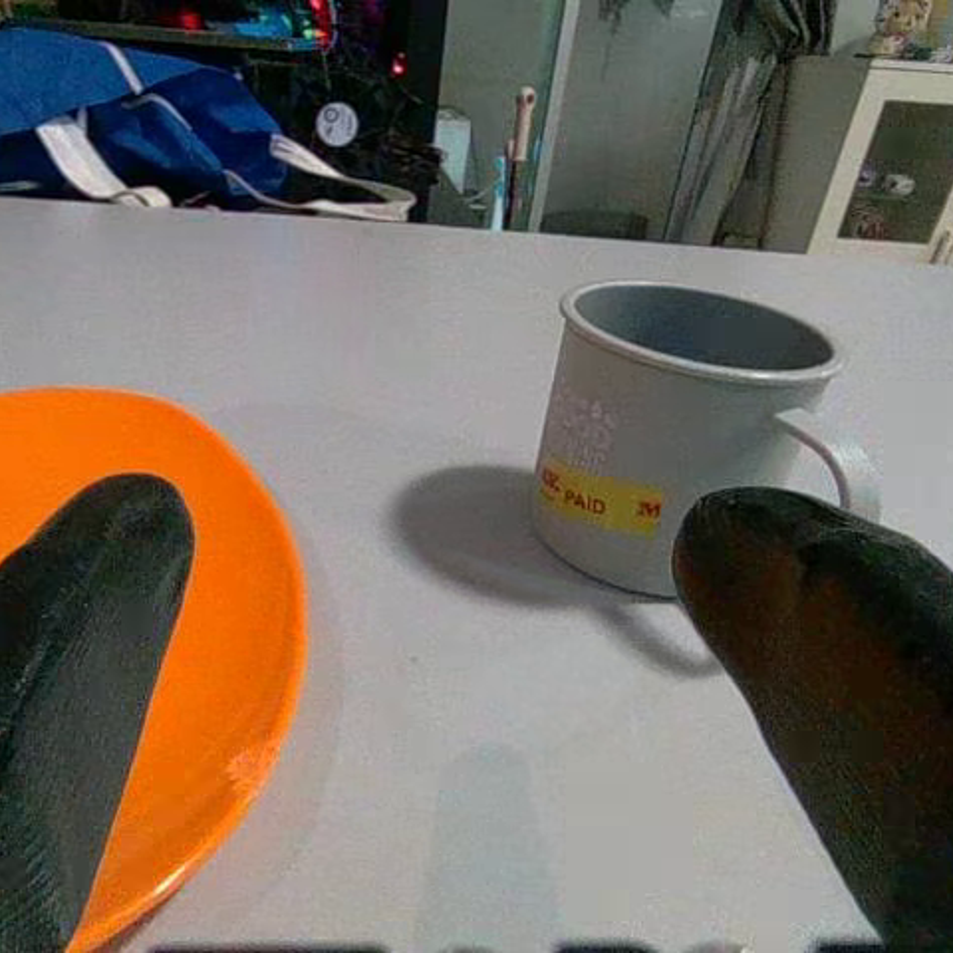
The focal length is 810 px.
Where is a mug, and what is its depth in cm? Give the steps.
Pixel: (681, 459)
Opposite edges: (544, 422), (872, 473)
Size in pixels = √((872 - 544)² + (473 - 422)²) = 332 px
True size ≈ 9.1 cm
Distance = focal length × true size / size in pixels = 810 × 9.1 / 332 = 22.2 cm
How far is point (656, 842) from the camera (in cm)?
17.4
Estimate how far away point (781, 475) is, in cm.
23.1
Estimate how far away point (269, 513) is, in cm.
25.0
